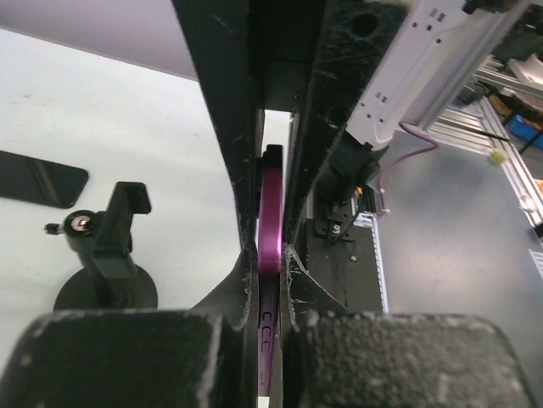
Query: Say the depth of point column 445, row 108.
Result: 78.4 centimeters
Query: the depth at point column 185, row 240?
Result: 47.7 centimeters
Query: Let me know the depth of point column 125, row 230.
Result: 26.0 centimeters
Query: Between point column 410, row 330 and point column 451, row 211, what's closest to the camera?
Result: Point column 410, row 330
